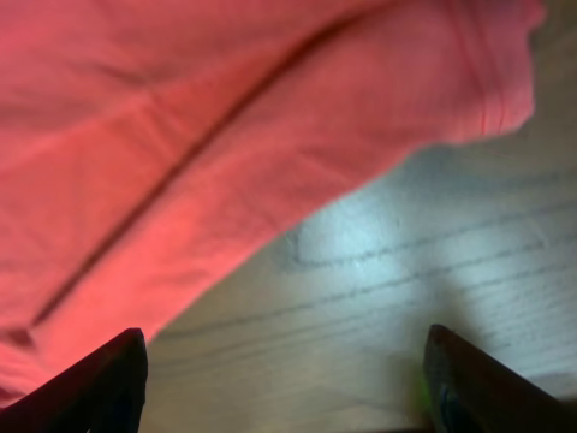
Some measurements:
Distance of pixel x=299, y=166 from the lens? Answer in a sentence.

Looking through the camera, pixel x=299, y=166 is about 19.7 centimeters away.

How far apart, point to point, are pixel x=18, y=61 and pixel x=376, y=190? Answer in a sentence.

In the real scene, pixel x=18, y=61 and pixel x=376, y=190 are separated by 21.2 centimeters, point to point.

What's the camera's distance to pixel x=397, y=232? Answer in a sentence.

Seen from the camera, pixel x=397, y=232 lies at a depth of 21.4 centimeters.

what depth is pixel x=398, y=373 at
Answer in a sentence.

From where the picture was taken, pixel x=398, y=373 is about 26.0 centimeters away.

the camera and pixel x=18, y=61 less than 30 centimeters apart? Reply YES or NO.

YES.

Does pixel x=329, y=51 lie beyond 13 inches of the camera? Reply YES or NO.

NO.

